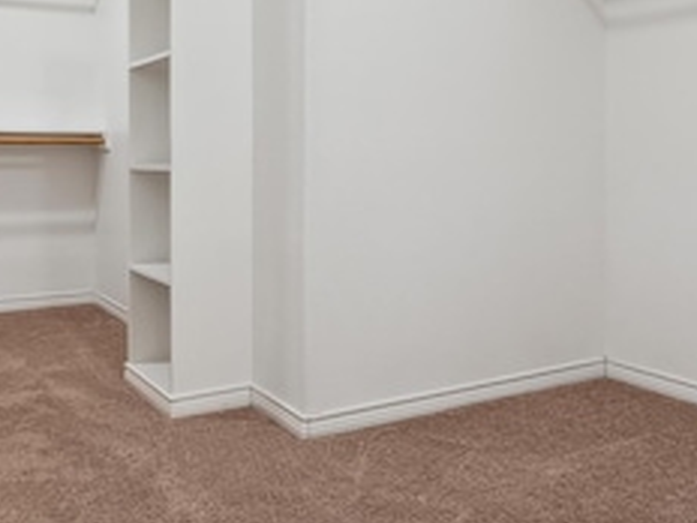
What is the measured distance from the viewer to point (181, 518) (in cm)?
203

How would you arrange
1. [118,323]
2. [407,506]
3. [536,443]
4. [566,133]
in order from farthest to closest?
1. [118,323]
2. [566,133]
3. [536,443]
4. [407,506]

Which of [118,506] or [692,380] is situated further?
[692,380]

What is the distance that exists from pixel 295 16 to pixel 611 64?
1.22 meters

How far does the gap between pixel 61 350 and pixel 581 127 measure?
230 cm

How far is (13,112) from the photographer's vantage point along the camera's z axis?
4421 millimetres

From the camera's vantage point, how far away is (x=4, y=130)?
4262mm

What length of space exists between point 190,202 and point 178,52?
0.48 metres

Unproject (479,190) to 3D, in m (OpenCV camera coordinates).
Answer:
(0.44, -0.24, 2.74)

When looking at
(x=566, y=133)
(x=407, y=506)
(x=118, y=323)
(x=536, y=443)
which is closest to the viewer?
(x=407, y=506)

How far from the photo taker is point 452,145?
2677mm

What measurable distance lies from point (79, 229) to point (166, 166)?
2.03 metres

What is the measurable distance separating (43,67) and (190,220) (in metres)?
2.23

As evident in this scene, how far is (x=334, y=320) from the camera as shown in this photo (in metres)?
2.55

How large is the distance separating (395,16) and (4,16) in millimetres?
2692

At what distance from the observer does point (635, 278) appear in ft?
9.61

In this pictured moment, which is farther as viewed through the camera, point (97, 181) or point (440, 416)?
point (97, 181)

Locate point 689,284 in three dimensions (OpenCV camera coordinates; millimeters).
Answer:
(1142, 66, 2737)

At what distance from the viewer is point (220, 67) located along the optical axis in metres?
2.73

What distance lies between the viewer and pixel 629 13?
2.82m

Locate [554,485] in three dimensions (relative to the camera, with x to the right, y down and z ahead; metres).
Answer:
(0.52, 0.54, 2.14)

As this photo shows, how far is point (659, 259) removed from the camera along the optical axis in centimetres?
283
